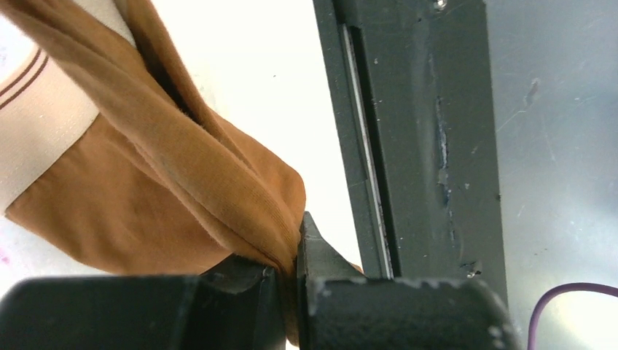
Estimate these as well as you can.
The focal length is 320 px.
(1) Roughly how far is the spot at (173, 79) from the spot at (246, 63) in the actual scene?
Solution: about 8.2 centimeters
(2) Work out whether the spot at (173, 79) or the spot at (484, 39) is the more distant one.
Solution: the spot at (484, 39)
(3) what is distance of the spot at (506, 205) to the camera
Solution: about 31.8 centimeters
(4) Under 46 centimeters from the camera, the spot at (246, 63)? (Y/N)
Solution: Y
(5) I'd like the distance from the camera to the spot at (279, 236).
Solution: about 9.9 centimeters
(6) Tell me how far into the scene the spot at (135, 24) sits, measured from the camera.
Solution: about 11.3 centimeters
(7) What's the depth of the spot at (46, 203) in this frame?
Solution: about 14.0 centimeters
